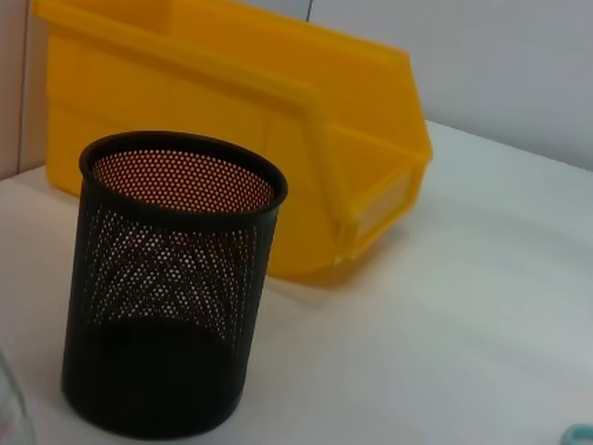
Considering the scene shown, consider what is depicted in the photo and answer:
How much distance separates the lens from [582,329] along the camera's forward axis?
19.40 inches

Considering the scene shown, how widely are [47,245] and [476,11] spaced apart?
1.642ft

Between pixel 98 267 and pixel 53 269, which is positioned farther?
pixel 53 269

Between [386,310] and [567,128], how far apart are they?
413 mm

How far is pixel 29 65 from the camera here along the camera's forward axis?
51.9 centimetres

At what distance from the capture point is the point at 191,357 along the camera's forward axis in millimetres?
333

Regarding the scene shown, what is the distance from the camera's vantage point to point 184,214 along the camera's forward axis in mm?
300

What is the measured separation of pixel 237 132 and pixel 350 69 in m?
0.129

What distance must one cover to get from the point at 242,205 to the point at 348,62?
20.7 cm

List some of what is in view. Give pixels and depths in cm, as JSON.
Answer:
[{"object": "bin", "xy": [254, 97], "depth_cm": 43.2}, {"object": "pen holder", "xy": [173, 277], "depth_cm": 31.6}]

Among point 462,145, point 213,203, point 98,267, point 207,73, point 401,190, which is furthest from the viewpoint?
point 462,145

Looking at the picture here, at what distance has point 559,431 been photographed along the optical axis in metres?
0.398

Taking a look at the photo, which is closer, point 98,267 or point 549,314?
point 98,267

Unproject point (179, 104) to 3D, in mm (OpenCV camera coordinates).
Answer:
(-63, -65, 456)

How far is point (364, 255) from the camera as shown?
525 mm

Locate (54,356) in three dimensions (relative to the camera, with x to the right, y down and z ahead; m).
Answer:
(-0.107, 0.059, 0.377)

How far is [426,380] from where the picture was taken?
0.414 m

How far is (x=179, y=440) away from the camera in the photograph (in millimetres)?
344
